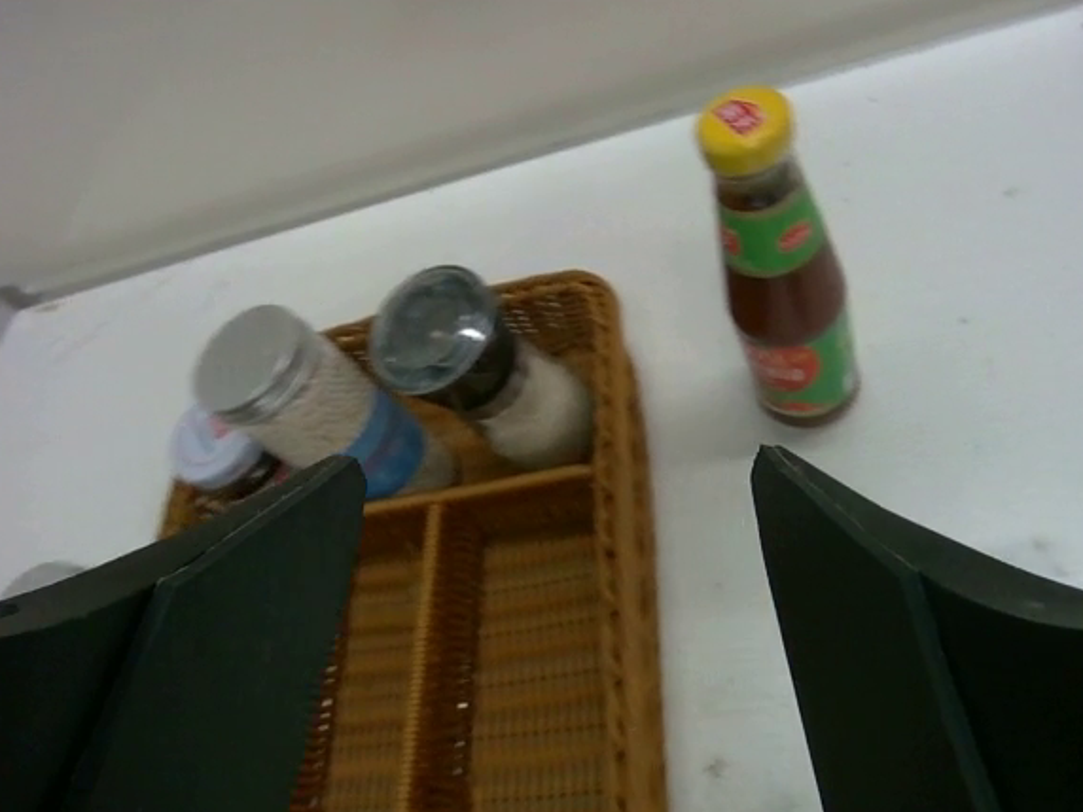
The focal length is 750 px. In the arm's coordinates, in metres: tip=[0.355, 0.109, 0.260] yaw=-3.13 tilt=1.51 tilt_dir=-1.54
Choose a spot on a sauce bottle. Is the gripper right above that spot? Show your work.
Sauce bottle: at (786, 281)
Spot straight below the gripper: (774, 708)
Error right in the image ≈ 0.048 m
Error up in the image ≈ 0.127 m
Image right, in the arm's axes = (cos(yaw), sin(yaw)) = (cos(-3.13), sin(-3.13)) = (-1.000, -0.012)
Image up, in the arm's axes = (-sin(yaw), cos(yaw)) = (0.012, -1.000)
Move = error right * image right + error up * image up = 0.048 * (-1.000, -0.012) + 0.127 * (0.012, -1.000) = (-0.046, -0.128) m
Goal = tip + move = (0.355, 0.109) + (-0.046, -0.128) = (0.309, -0.019) m
Length of the move = sqrt((-0.046)^2 + (-0.128)^2) = 0.136 m
Lined up (within 0.02 m)? 0.136 >= 0.02, so no
